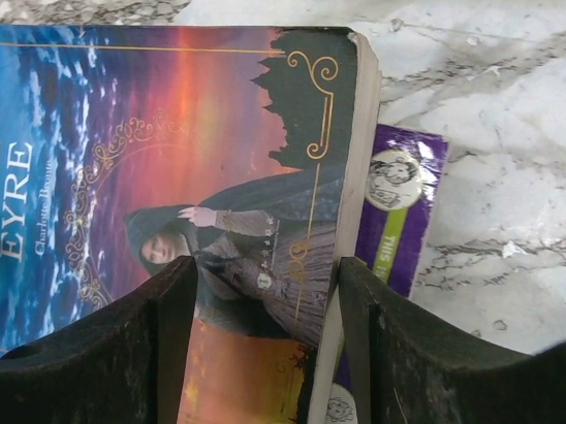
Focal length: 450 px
What distance separates the spot at (403,71) from the camera?
=> 24.1 centimeters.
Length of the straight line joining the spot at (415,229) and the spot at (403,71)?
=> 11.5 centimeters.
Estimate the distance from the camera to the spot at (445,349).
=> 7.2 centimeters.
How far from the camera would you say the spot at (39,195) is?
=> 18.5 centimeters.
